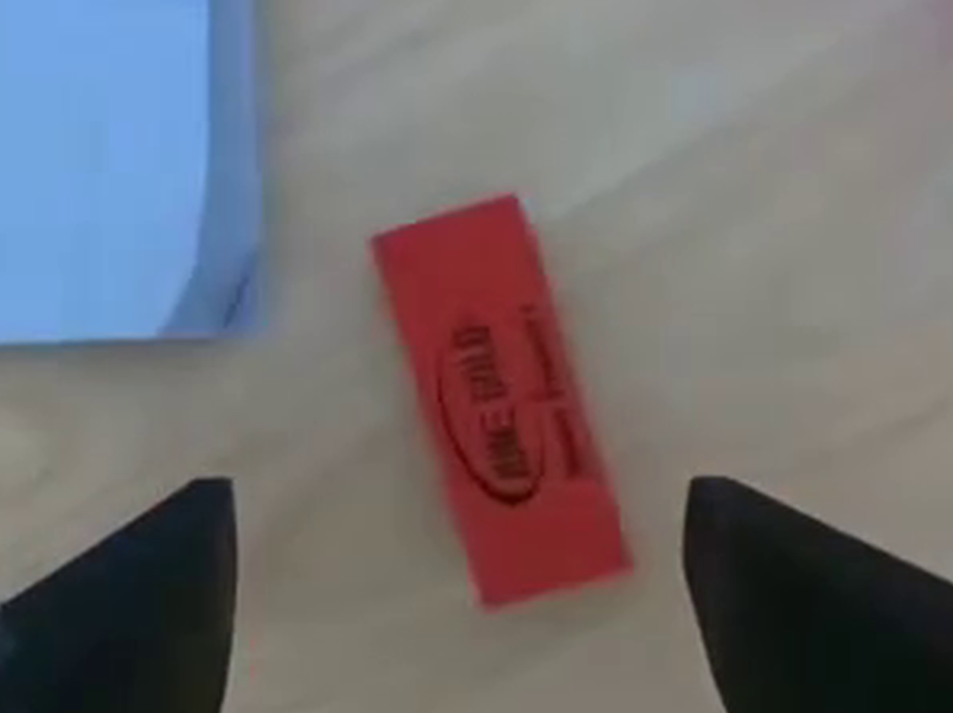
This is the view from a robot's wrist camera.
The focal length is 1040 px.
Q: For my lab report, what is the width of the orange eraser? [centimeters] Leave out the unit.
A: 1.9
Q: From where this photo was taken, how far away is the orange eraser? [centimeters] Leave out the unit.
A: 13.2
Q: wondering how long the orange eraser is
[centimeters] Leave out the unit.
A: 4.9
